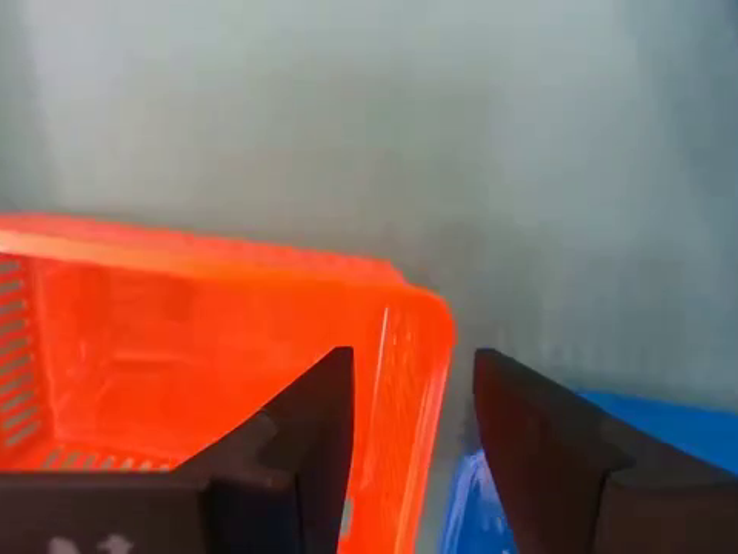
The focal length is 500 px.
1. Checking: how far is pixel (246,43) from pixel (166,296) (millimetres)? Digits only.
85
2. Okay, how far behind pixel (580,114) does pixel (97,340) sit (millimetres)? Digits only.
28
3. Pixel (638,308) and pixel (732,239): distance (millimetres)? Digits only.
34
